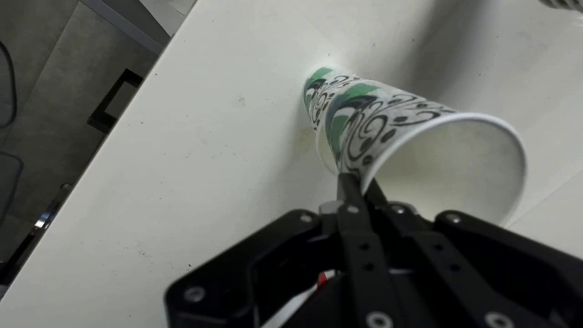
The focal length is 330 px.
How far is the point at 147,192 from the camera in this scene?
0.393m

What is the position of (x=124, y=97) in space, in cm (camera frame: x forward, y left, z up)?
(52.7, 26.7, 10.8)

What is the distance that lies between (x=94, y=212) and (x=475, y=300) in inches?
16.81

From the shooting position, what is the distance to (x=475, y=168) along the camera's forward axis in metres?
0.193

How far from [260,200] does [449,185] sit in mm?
262

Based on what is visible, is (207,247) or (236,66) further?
(207,247)

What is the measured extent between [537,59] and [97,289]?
64.3 centimetres

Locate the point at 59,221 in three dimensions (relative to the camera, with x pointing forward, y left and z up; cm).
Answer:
(39.7, 27.8, -6.6)

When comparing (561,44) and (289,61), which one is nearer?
(289,61)

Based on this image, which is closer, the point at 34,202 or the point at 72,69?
the point at 72,69

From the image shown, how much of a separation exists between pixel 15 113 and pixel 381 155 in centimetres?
139.8

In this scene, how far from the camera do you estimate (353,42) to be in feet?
1.118

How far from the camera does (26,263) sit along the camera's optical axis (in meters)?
0.423

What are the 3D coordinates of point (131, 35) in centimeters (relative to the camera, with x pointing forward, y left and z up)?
(58.1, 28.3, 22.7)

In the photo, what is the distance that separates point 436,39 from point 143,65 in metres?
1.032

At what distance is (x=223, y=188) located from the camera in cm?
40.9

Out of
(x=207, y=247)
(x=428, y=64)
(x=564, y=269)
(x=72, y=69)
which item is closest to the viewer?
(x=564, y=269)

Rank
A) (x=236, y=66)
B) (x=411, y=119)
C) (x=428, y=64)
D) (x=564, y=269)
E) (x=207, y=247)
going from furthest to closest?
(x=207, y=247) > (x=428, y=64) > (x=236, y=66) > (x=411, y=119) > (x=564, y=269)

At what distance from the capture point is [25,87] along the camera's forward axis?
3.592ft

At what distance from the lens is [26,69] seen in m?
1.068

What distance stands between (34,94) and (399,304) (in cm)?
138.7

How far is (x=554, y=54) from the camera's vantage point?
400 millimetres

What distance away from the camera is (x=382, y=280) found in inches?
3.30
